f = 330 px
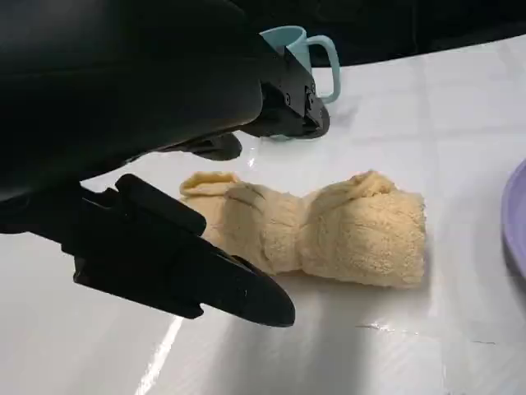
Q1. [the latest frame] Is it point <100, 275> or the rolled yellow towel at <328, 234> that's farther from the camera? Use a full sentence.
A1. Comparing the rolled yellow towel at <328, 234> and point <100, 275>, the more distant object is the rolled yellow towel at <328, 234>.

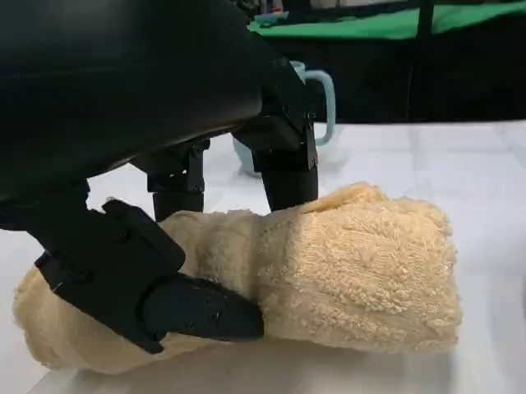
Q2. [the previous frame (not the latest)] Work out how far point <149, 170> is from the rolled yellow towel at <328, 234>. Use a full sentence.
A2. The rolled yellow towel at <328, 234> lies at a distance from point <149, 170> of about 304 millimetres.

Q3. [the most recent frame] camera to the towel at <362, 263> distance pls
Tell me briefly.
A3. The scene depth at the towel at <362, 263> is 109 millimetres.

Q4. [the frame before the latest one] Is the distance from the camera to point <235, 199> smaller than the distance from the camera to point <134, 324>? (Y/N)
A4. Y.

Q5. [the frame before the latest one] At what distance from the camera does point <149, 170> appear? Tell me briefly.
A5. The range from the camera to point <149, 170> is 418 millimetres.

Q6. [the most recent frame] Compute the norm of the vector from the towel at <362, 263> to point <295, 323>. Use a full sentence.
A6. The distance from the towel at <362, 263> to point <295, 323> is 32 millimetres.

